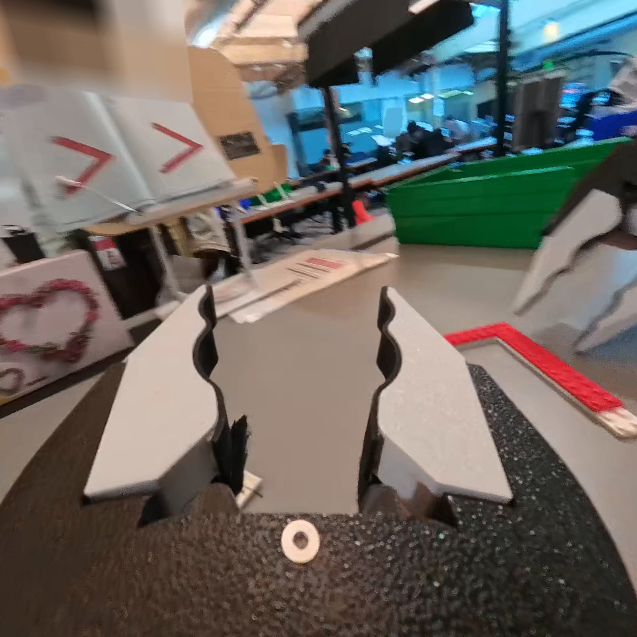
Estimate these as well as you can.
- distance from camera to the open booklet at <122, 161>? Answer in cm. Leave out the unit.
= 39.4
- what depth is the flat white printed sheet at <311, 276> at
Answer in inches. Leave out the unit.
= 21.9
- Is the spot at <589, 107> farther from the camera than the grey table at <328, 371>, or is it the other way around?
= spot at <589, 107>
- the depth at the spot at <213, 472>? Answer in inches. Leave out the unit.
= 2.8
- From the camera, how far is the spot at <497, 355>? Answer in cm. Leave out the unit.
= 27.4
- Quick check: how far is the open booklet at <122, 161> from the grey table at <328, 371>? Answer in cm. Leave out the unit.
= 37.5
